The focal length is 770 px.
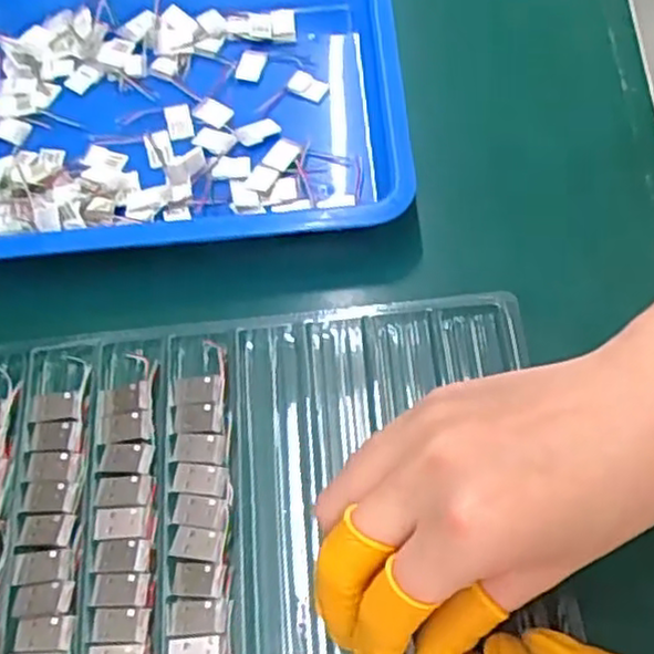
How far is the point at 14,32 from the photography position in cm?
42.6

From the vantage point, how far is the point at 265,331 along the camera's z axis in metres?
0.328

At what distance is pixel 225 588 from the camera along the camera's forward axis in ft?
0.905

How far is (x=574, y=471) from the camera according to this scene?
0.691ft

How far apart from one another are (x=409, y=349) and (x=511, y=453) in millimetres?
119

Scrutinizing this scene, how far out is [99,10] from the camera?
423mm

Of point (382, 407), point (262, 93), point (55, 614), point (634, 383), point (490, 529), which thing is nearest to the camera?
point (490, 529)

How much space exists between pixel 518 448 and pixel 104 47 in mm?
314

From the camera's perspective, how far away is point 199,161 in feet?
1.219

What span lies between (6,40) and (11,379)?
7.36 inches

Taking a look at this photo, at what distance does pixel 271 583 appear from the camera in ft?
0.914

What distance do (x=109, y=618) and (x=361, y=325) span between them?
148mm

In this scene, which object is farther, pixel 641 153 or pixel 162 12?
pixel 162 12

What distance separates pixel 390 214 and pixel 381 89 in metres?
0.072

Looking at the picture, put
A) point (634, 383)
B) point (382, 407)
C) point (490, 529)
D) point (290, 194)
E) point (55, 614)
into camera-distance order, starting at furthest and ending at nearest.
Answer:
point (290, 194) > point (382, 407) > point (55, 614) > point (634, 383) > point (490, 529)

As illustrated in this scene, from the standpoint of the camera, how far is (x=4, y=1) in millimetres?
421

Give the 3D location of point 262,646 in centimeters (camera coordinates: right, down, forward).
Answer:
(-2.3, 11.3, 26.7)

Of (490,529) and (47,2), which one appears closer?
(490,529)

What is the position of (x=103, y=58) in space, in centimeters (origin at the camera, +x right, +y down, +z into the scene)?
(-11.1, -13.4, 41.5)

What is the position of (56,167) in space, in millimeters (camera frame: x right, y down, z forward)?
(-123, -72, 376)

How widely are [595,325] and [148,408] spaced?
0.198 m

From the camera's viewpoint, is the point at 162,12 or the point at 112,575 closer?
the point at 112,575

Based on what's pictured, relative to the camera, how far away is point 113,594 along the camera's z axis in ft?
0.922
